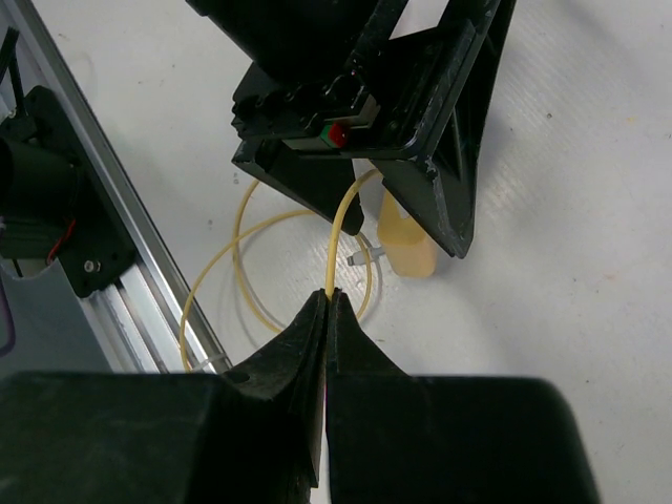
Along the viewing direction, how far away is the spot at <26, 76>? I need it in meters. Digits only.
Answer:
0.396
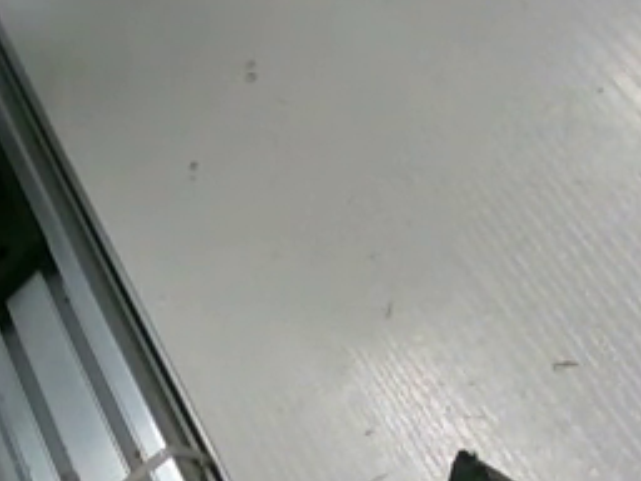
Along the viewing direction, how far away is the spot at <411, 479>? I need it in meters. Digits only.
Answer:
0.290
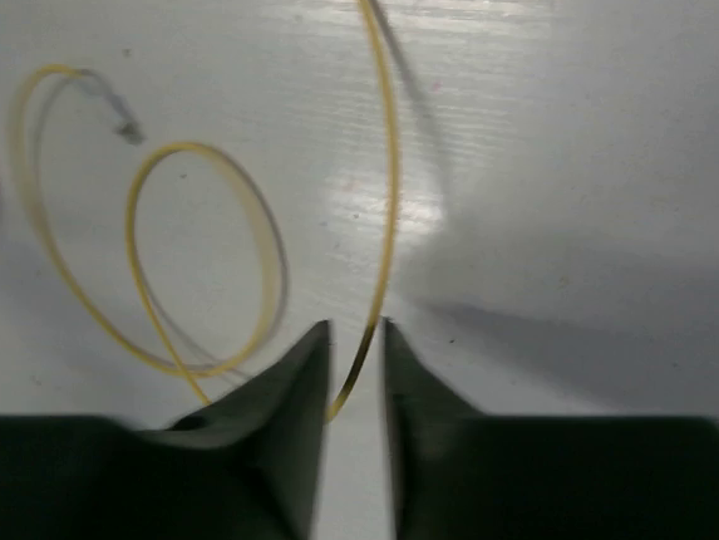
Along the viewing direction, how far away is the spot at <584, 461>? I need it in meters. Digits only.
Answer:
0.031
